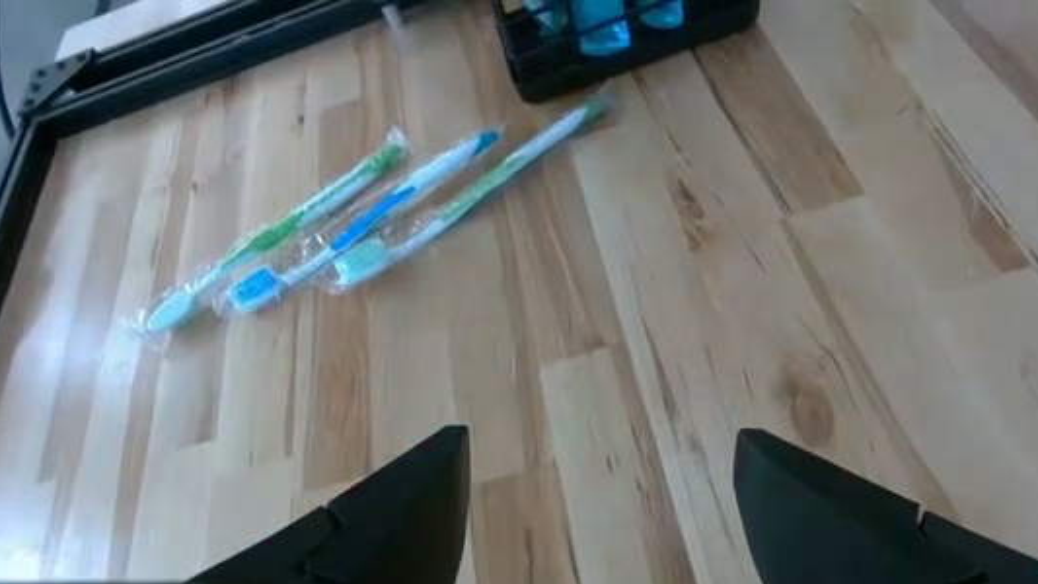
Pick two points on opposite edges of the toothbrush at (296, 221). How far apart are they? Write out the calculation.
Physical span: about 19.2 cm
Opposite edges: (143, 330), (405, 144)
Span in the image = sqrt((405 - 143)^2 + (330 - 144)^2) = 321 px
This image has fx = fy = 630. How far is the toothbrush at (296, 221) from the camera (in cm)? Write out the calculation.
Depth = focal length * physical span / span in the image = 630 * 19.2 / 321 = 37.7 cm
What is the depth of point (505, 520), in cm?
27.3
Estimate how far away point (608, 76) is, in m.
0.389
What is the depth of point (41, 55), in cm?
57.0
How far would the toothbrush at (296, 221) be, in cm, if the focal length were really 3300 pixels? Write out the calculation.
Depth = focal length * physical span / span in the image = 3300 * 19.2 / 321 = 197.4 cm
